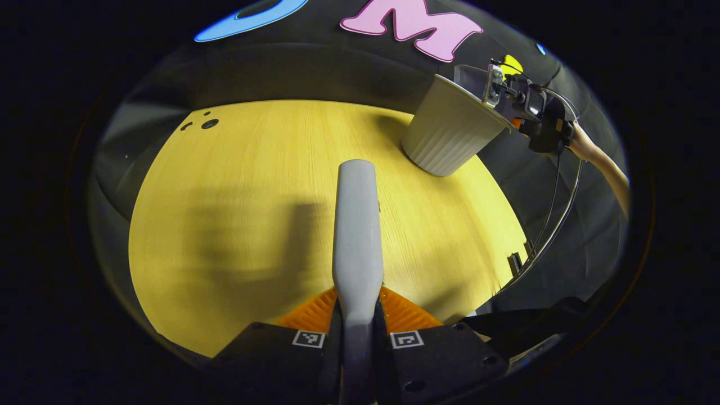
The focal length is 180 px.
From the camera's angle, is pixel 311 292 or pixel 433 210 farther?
pixel 433 210

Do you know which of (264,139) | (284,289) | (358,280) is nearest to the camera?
(358,280)

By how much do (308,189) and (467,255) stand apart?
1.182ft

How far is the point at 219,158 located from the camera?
257mm

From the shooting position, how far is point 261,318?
0.541 feet

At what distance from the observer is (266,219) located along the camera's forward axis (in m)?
0.24

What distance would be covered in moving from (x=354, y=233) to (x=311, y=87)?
52.2 centimetres

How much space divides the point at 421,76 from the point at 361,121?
0.30 metres

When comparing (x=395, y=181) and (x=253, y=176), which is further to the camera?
(x=395, y=181)

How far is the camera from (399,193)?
35.6 centimetres

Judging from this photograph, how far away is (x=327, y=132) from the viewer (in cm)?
38.3

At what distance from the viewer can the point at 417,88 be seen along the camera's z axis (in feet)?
1.56

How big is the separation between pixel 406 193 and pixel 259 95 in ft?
1.68

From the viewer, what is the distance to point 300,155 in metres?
0.32

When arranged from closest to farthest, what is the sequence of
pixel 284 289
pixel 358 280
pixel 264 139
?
pixel 358 280
pixel 284 289
pixel 264 139

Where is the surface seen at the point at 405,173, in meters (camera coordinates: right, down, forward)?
(0.105, -0.085, 0.395)

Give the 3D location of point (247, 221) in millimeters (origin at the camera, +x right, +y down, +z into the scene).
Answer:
(-166, 26, 228)

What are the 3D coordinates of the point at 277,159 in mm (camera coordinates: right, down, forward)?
(-153, -99, 299)

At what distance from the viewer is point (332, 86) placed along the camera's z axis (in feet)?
1.38

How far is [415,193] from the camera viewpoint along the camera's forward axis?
373mm

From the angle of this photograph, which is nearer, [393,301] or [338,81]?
[393,301]

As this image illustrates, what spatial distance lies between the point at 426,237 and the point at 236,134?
472mm

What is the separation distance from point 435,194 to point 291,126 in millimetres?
382
